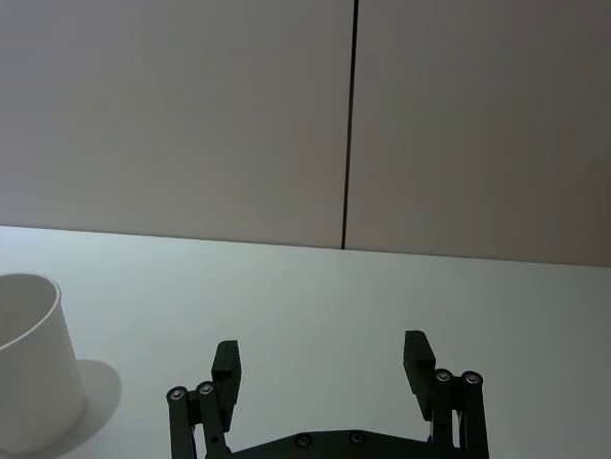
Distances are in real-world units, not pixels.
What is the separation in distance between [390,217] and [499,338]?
207mm

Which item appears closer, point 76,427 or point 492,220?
point 76,427

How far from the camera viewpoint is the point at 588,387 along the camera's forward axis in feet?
1.409

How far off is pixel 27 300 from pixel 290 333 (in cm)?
25.6

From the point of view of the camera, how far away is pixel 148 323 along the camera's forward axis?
1.523ft

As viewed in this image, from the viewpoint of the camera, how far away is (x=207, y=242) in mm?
577

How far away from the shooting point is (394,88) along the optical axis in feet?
1.550

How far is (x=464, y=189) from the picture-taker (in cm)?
52.8

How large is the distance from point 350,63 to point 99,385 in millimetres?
436

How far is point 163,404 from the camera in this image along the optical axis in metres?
0.390

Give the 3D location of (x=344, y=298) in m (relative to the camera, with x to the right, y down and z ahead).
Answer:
(0.050, 0.086, 0.507)

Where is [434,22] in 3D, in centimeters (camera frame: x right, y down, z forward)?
(14.0, -22.6, 43.1)

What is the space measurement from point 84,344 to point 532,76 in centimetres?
58.1

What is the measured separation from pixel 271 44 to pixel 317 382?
0.378 meters

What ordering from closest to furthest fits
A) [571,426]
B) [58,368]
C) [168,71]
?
[58,368] → [571,426] → [168,71]

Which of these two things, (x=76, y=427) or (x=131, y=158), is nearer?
(x=76, y=427)

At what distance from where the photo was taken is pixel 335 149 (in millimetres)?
521

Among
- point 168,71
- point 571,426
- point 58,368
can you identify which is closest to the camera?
point 58,368

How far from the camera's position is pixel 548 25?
1.374 feet

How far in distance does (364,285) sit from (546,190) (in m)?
0.270

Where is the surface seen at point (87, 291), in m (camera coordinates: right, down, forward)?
(-0.268, 0.076, 0.499)

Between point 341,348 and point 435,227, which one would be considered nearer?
point 341,348

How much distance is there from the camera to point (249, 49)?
46.7 cm
